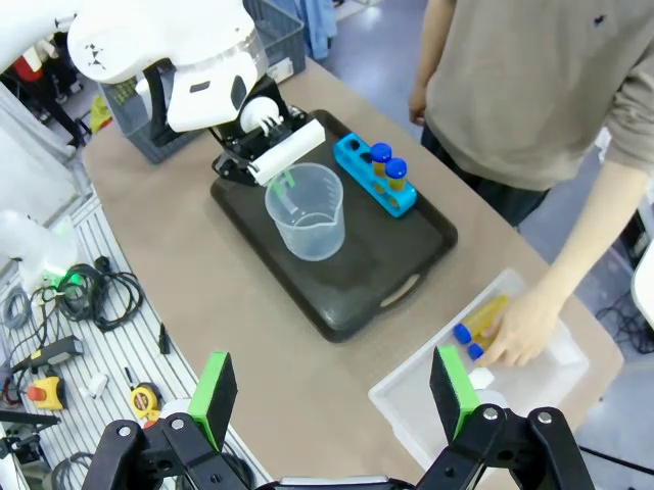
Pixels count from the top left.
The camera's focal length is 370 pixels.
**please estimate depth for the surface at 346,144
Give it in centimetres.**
~65.1 centimetres

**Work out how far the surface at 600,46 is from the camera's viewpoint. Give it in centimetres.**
~34.3 centimetres

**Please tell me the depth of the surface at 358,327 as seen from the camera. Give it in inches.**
~22.2 inches

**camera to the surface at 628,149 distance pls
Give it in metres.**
~0.389 metres

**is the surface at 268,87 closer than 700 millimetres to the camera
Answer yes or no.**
Yes

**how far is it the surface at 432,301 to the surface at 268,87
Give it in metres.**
~0.422 metres

